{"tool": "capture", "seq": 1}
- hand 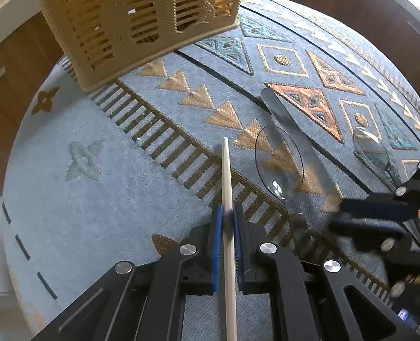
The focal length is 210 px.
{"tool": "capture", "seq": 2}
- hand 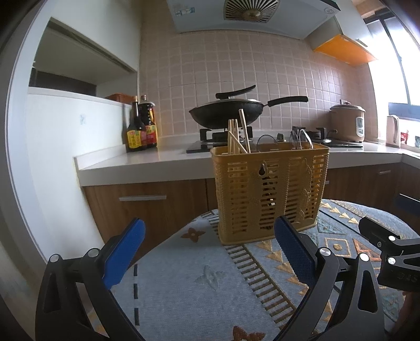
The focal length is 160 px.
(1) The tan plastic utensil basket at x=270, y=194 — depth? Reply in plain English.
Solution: Close to 0.217 m.
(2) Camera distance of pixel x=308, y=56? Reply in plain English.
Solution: It's 0.771 m away.
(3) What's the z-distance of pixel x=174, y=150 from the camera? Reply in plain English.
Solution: Roughly 0.558 m.
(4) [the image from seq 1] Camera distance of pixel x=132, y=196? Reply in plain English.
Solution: Pixel x=132, y=196 sits about 0.133 m away.
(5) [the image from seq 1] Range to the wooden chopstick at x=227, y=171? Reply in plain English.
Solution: About 0.136 m from the camera.
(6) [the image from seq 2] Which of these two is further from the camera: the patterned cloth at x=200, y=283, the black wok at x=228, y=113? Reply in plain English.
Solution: That would be the black wok.
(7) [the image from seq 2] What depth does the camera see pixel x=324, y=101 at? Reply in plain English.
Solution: 0.862 m from the camera.
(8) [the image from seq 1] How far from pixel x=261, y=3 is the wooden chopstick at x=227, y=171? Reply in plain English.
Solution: It comes to 0.259 m.
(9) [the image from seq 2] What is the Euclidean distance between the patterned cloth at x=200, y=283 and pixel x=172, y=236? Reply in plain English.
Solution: Approximately 0.119 m.
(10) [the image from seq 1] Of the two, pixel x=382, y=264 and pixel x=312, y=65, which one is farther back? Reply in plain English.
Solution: Looks like pixel x=312, y=65.
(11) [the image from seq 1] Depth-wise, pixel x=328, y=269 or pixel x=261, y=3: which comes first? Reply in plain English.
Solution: That would be pixel x=328, y=269.
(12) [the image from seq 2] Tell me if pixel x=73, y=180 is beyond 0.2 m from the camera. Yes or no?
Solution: yes
